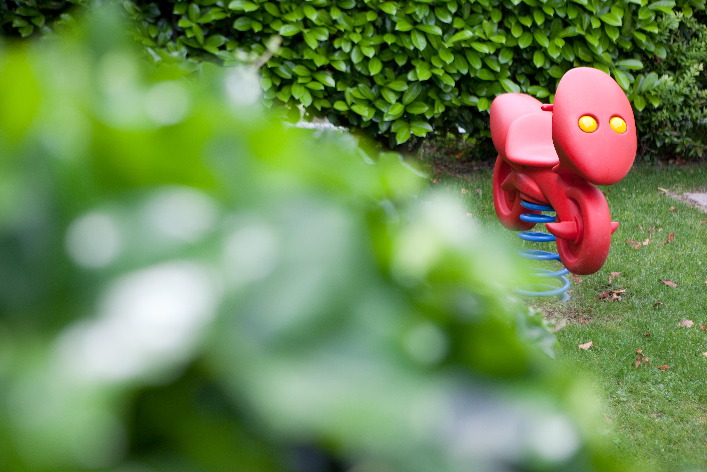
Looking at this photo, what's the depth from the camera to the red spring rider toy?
roughly 277 cm
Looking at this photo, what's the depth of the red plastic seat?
roughly 301 cm
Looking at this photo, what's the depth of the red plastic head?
roughly 266 cm
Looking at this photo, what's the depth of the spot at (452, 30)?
roughly 429 cm
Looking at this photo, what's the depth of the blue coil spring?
roughly 327 cm
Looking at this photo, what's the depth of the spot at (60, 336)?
roughly 106 cm
